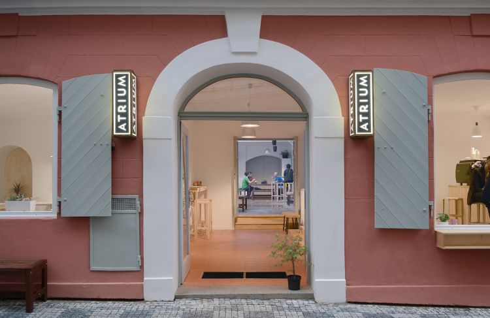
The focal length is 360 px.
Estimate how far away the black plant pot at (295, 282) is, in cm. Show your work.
Edges: (294, 274), (294, 290)
True size ≈ 21.5 cm
Apparent size = 290 - 274 = 16 px
Distance = focal length × true size / apparent size = 360 × 21.5 / 16 = 483.8 cm
